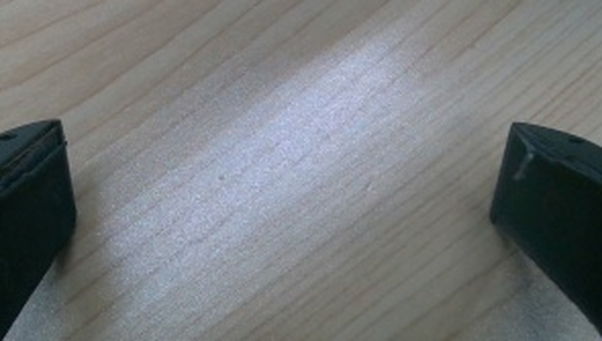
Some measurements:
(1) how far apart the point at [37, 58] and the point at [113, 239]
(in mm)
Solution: Around 52 millimetres.
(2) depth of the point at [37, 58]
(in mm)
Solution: Somewhere near 104 millimetres.
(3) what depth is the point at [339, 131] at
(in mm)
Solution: The camera is 107 millimetres from the point at [339, 131].
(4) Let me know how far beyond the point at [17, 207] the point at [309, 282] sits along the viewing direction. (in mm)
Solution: 30 millimetres.
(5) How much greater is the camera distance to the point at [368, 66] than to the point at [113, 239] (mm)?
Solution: The point at [368, 66] is farther by 22 millimetres.
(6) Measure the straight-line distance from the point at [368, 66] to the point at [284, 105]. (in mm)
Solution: ~24 millimetres
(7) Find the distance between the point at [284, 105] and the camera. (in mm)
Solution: About 107 millimetres.
